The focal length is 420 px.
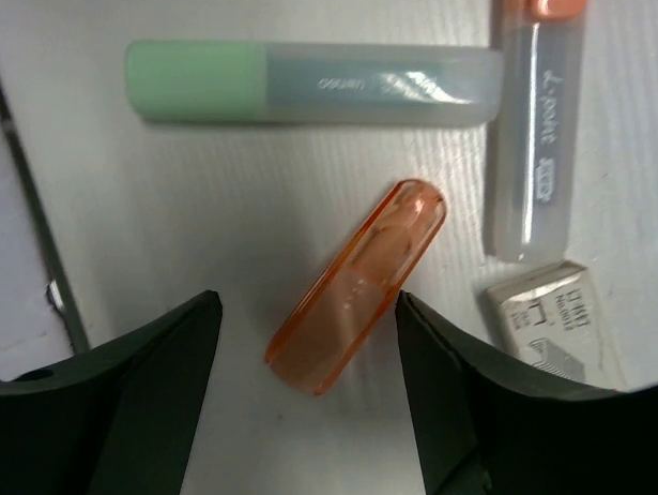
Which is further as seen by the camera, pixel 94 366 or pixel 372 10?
pixel 372 10

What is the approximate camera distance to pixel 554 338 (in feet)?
0.446

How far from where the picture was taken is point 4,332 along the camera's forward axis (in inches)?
6.37

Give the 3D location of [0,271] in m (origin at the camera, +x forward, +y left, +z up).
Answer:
(0.158, 0.126, -0.009)

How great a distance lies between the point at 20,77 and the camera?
5.86 inches

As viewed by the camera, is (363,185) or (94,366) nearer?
(94,366)

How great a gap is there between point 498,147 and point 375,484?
136mm

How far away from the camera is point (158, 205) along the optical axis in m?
0.153

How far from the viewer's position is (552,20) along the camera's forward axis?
0.121 meters

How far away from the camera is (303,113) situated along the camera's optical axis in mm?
134

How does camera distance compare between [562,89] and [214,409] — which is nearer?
[562,89]

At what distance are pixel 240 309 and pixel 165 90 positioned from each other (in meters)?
0.079

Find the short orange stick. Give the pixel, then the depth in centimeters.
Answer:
[357,287], 14.1 centimeters

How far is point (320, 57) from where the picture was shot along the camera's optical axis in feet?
0.432

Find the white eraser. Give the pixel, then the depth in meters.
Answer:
[552,319], 0.135 meters

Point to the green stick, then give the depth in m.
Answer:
(315, 84), 0.129 m

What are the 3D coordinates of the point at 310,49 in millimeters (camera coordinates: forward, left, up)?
(132, 6, 62)

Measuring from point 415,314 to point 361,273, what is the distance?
26mm

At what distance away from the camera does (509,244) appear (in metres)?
0.142

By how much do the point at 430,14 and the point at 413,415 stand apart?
0.413ft
